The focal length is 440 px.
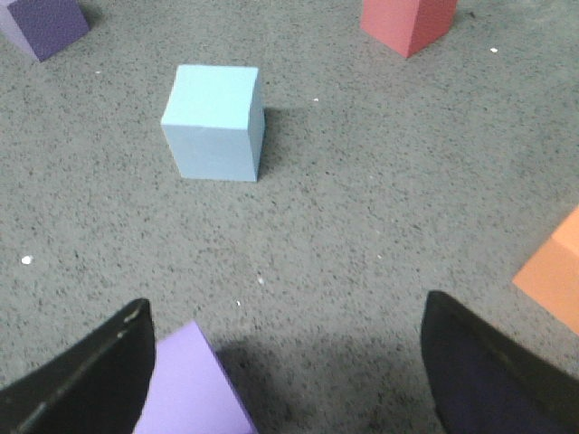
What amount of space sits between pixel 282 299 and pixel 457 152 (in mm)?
184

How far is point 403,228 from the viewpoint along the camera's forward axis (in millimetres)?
320

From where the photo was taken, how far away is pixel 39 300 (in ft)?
0.985

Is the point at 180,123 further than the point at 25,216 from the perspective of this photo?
No

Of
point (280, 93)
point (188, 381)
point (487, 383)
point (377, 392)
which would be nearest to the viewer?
point (487, 383)

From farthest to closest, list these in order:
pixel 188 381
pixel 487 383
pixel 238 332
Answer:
pixel 238 332 > pixel 188 381 > pixel 487 383

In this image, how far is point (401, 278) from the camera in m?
0.299

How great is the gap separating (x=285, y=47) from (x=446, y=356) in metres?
0.382

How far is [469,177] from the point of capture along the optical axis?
13.46 inches

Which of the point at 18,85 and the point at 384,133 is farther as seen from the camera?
the point at 18,85

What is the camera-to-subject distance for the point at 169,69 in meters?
0.420

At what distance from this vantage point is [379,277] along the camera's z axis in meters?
0.300

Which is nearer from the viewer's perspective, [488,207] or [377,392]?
[377,392]

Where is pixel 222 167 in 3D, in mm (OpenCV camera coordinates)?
(-49, -29, 336)

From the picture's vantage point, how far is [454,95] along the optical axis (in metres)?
0.389

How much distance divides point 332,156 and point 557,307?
18.4 centimetres

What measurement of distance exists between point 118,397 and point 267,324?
198mm

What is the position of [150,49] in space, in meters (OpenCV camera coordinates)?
(-0.132, -0.153, 0.436)

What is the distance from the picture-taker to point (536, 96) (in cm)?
38.5

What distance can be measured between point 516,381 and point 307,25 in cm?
42.9

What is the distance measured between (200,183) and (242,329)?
0.401 ft

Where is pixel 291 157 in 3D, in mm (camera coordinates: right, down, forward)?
(4, -40, 359)

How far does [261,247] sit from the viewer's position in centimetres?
31.6
